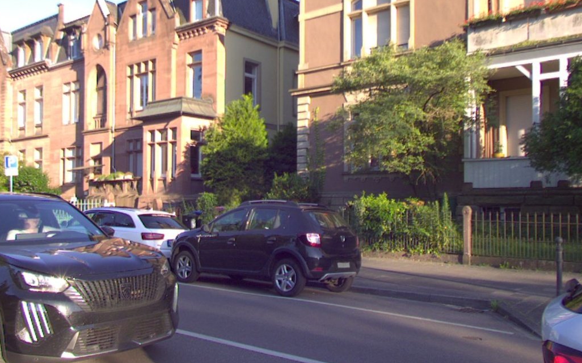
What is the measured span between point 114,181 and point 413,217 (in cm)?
1751

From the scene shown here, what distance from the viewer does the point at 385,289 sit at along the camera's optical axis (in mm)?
10613

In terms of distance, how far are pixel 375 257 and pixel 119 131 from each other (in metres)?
20.5

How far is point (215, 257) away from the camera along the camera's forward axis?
10554mm

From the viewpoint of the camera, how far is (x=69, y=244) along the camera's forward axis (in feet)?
16.7

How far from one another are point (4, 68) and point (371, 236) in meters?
34.2

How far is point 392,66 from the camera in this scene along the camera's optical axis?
50.4 ft

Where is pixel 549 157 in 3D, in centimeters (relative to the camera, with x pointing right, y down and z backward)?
(607, -56, -1393)

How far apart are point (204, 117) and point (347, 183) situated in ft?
28.7

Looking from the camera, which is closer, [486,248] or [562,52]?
[486,248]

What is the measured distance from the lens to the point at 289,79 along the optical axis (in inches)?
1241

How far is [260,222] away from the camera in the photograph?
10.2m

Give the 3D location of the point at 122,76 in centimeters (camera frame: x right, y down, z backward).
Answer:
(-942, -572, -3113)

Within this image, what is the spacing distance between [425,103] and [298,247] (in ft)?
28.4

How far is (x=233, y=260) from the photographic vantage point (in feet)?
33.3

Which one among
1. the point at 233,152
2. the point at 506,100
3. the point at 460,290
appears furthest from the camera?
the point at 233,152

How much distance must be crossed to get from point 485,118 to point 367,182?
5148 millimetres

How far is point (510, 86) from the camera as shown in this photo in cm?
1921

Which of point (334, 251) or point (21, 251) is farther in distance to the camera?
point (334, 251)

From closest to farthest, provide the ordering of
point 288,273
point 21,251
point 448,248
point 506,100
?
point 21,251 → point 288,273 → point 448,248 → point 506,100

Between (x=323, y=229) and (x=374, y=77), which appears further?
(x=374, y=77)

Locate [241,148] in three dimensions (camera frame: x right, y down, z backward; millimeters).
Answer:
(-2086, -1338, -23392)

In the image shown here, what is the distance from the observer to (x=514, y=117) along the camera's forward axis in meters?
19.2
